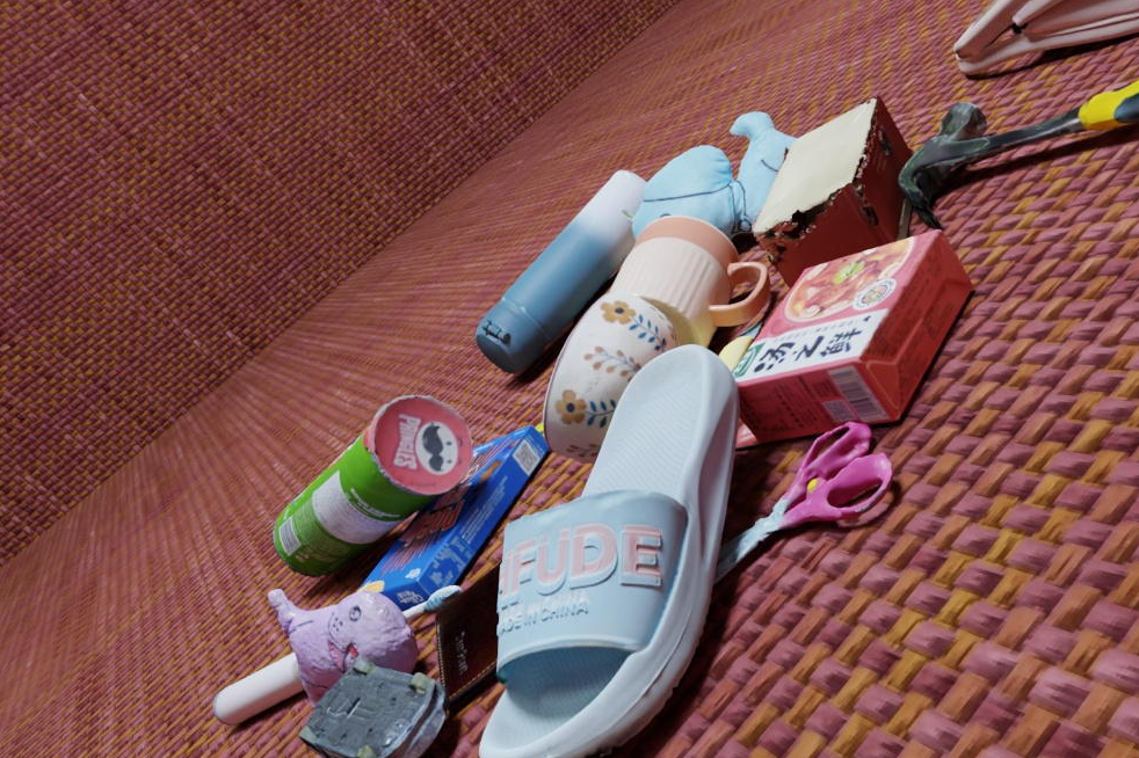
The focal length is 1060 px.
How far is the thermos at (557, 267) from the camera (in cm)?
100.1
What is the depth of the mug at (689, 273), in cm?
76.5
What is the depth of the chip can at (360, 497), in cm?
79.3
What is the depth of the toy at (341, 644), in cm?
65.3
